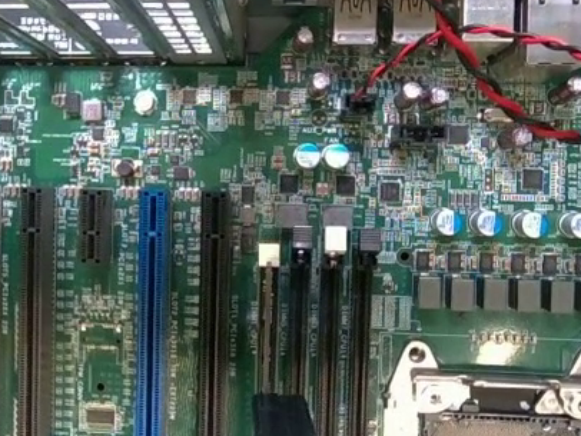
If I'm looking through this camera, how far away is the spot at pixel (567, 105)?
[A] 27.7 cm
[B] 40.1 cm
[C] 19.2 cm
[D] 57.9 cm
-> [C] 19.2 cm
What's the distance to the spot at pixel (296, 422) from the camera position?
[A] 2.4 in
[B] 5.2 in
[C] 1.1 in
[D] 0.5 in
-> [B] 5.2 in
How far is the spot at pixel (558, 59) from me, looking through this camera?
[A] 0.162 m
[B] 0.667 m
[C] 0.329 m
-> [A] 0.162 m
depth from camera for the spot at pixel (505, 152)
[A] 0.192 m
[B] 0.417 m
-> [A] 0.192 m
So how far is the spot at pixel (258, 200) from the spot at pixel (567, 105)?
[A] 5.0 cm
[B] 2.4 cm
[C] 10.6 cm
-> [C] 10.6 cm
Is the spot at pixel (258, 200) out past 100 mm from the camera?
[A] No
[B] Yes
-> [B] Yes
